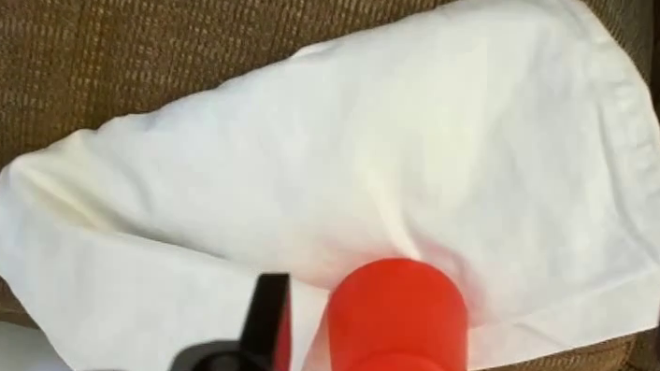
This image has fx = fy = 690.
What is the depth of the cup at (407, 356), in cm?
32.5
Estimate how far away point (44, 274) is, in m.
0.349
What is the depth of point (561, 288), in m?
0.349
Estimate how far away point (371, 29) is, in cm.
34.1
